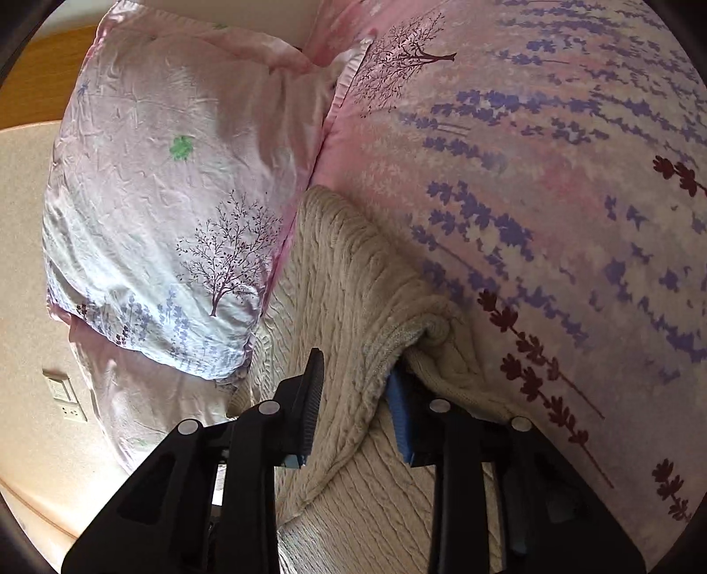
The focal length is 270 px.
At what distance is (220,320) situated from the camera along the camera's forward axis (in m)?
0.280

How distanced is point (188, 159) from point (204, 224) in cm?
6.1

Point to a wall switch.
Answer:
(66, 392)

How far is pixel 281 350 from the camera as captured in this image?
0.836 feet

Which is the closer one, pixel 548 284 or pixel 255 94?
pixel 548 284

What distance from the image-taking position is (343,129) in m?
0.204

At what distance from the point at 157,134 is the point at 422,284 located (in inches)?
9.59

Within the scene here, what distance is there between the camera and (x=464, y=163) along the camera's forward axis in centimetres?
10.7

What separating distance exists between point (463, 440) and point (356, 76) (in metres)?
0.275

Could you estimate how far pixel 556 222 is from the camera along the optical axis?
7.3 cm

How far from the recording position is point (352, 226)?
0.153m

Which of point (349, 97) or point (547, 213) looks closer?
point (547, 213)

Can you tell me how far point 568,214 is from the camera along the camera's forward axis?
0.069 m

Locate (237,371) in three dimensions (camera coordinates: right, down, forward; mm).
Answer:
(-178, 131, 379)

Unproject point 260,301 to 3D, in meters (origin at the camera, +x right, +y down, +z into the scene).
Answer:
(-0.106, 0.017, 0.302)

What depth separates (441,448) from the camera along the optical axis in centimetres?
6.3

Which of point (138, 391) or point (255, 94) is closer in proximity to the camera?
point (255, 94)

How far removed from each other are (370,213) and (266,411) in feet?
0.420
